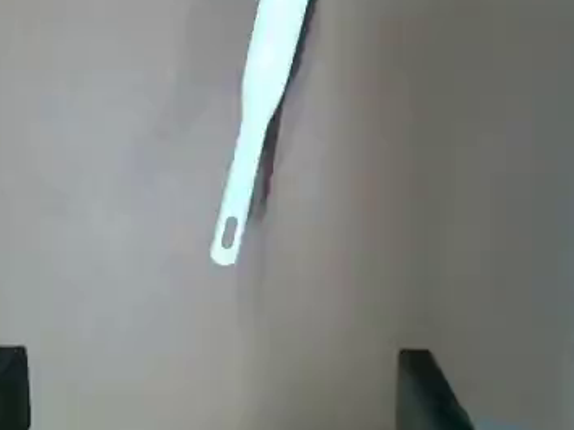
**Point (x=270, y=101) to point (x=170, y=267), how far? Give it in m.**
0.198

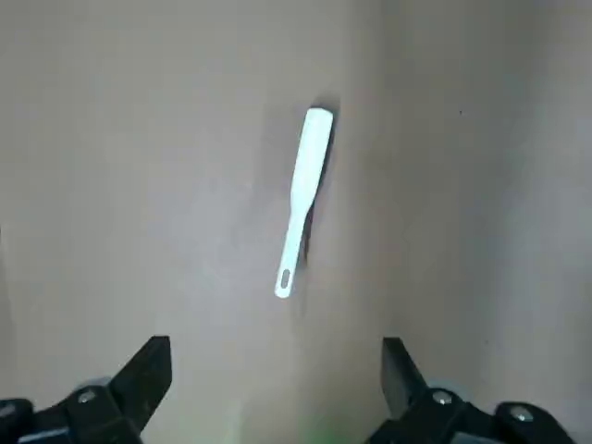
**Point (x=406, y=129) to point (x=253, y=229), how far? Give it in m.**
0.286

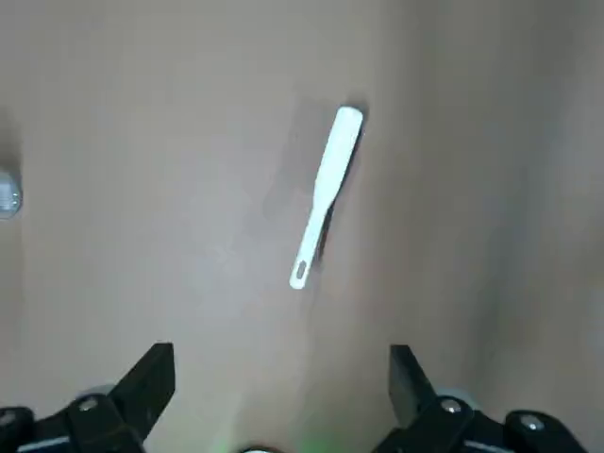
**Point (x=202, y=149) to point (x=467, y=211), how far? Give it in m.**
0.442

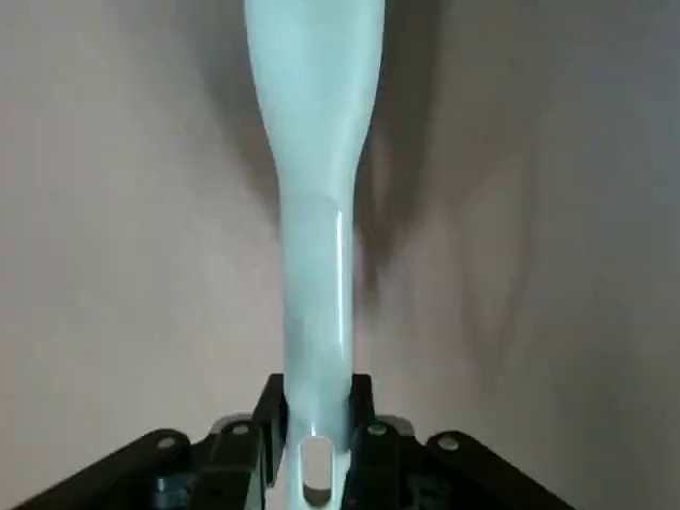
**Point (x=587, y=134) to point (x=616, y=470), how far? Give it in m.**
0.208

